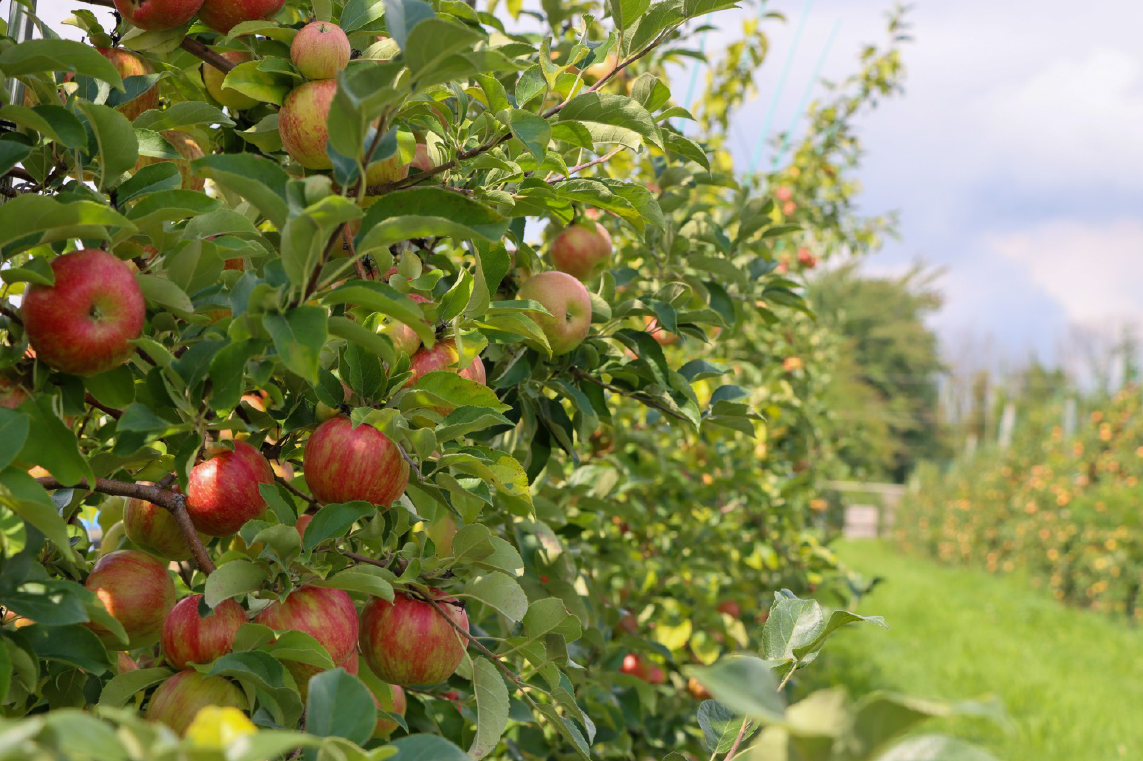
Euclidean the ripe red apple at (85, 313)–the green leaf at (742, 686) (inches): 20
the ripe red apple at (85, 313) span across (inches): 3
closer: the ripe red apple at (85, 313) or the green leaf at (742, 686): green leaf
